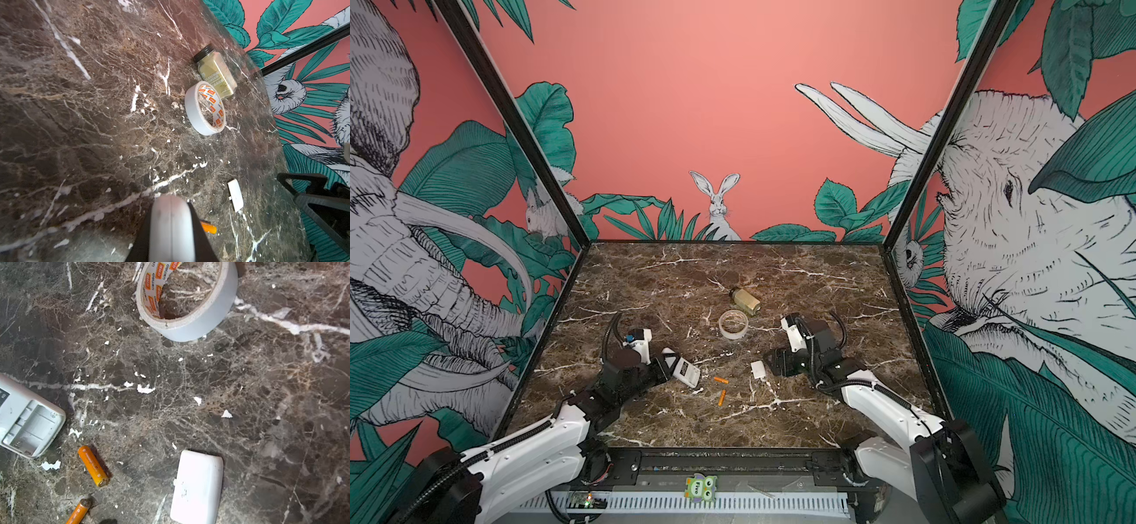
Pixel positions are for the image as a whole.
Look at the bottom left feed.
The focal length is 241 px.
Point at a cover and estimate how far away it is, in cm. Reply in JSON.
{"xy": [196, 489], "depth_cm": 17.5}
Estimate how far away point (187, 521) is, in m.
0.173
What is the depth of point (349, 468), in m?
0.144
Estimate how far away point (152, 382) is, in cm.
22.2
